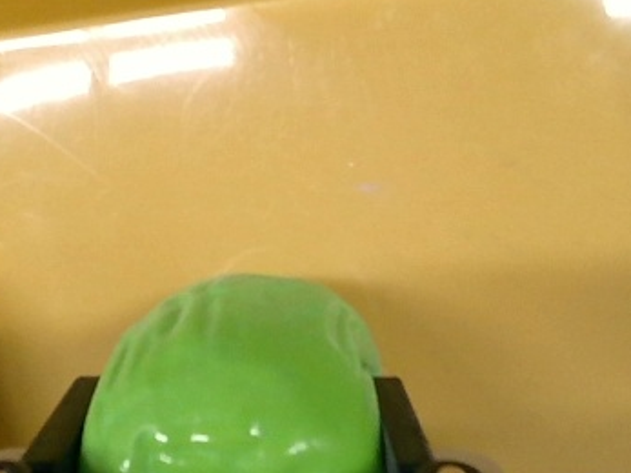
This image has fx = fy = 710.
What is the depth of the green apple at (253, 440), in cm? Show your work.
Physical size ≈ 5.3 cm
Opposite edges: (82, 440), (382, 440)
Size in the image = 382 − 82 = 300 px
Depth = focal length × physical size / size in the image = 710 × 5.3 / 300 = 12.5 cm
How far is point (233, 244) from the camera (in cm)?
18.7
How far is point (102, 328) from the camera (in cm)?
19.2
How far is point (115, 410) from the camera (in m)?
0.124
